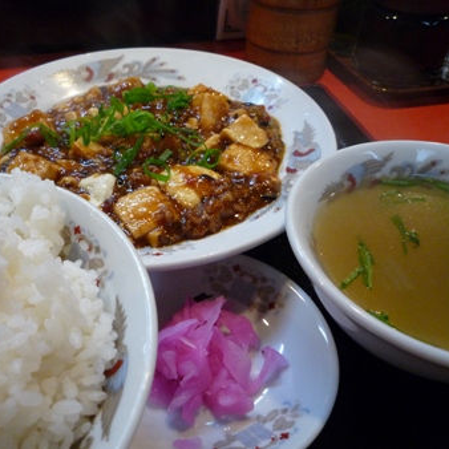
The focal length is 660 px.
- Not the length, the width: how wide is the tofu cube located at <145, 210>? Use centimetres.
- 3.0 cm.
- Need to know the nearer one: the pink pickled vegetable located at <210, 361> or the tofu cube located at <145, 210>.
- The pink pickled vegetable.
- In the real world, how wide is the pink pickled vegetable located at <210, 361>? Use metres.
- 0.053 m.
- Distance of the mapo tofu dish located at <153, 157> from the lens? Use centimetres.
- 38.8 cm.
